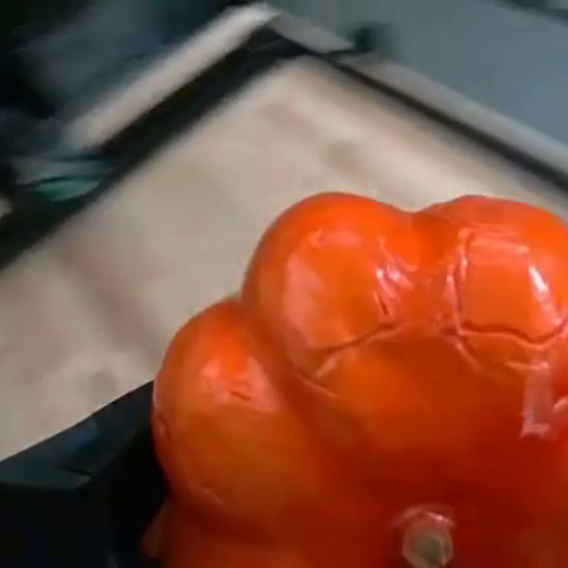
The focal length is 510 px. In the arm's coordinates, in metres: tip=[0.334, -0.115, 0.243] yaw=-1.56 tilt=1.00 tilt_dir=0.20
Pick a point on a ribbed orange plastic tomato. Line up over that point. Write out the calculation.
Ribbed orange plastic tomato: at (426, 412)
Going straight down, the gripper lands at: (410, 372)
Error right in the picture: about 0.009 m
Error up in the picture: about -0.023 m
Picture right, in the arm's axes = (cos(yaw), sin(yaw)) = (cos(-1.56), sin(-1.56)) = (0.011, -1.000)
Picture up, in the arm's axes = (-sin(yaw), cos(yaw)) = (1.000, 0.011)
Move = error right * picture right + error up * picture up = 0.009 * (0.011, -1.000) + (-0.023) * (1.000, 0.011) = (-0.023, -0.009) m
Target = tip + move = (0.334, -0.115) + (-0.023, -0.009) = (0.311, -0.124) m
Length of the move = sqrt((-0.023)^2 + (-0.009)^2) = 0.025 m
Lined up before the move (within 0.02 m)? 0.025 >= 0.02, so no
